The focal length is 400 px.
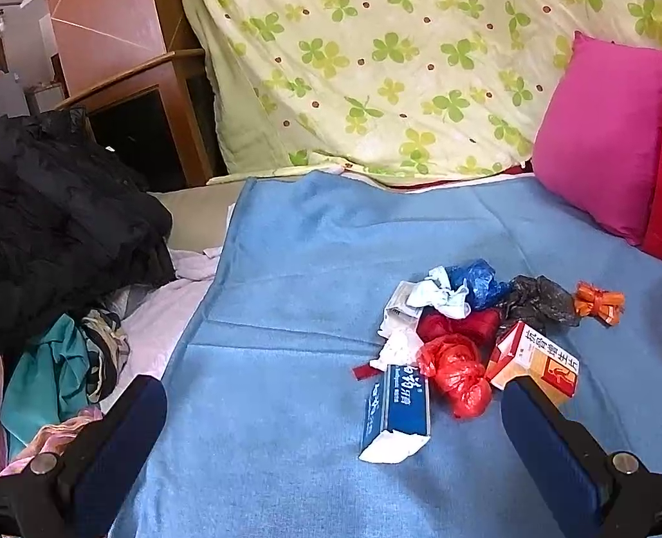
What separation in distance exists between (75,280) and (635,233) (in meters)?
0.936

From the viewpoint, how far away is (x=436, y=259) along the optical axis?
2.010ft

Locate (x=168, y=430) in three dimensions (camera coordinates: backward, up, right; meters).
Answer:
(-0.419, -0.195, -0.196)

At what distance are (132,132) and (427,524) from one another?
1155 mm

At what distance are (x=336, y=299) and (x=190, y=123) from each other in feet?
2.362

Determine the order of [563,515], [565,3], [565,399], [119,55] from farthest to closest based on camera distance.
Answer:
[119,55] → [565,3] → [565,399] → [563,515]

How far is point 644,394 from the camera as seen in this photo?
1.006 ft

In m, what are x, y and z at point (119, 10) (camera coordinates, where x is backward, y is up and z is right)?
(-0.801, 0.710, -0.582)

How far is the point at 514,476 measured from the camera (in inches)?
11.39

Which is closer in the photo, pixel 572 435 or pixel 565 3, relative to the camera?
pixel 572 435

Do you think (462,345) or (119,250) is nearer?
(462,345)

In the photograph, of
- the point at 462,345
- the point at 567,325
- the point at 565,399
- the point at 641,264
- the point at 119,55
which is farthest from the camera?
the point at 119,55

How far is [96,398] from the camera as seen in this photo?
1.569ft

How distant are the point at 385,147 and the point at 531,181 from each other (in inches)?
14.76

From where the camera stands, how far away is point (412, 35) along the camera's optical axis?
0.960 meters

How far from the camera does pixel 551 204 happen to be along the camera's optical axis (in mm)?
696

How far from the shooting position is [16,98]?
285.9 cm

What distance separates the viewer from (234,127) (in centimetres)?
113.2

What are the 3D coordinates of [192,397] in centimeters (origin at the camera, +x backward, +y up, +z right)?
(-46.0, -16.2, -17.5)

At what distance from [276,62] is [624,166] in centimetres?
88.4

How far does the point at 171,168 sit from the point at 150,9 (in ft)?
1.551

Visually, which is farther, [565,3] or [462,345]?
[565,3]

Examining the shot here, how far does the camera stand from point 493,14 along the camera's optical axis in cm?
86.9
